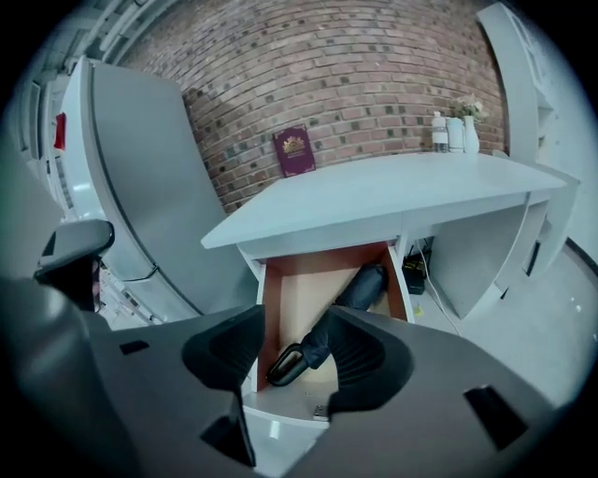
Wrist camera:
pixel of the black folded umbrella: <363, 288>
depth at the surface at <286, 280> (millimeters): 392
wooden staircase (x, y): Wooden staircase not visible.
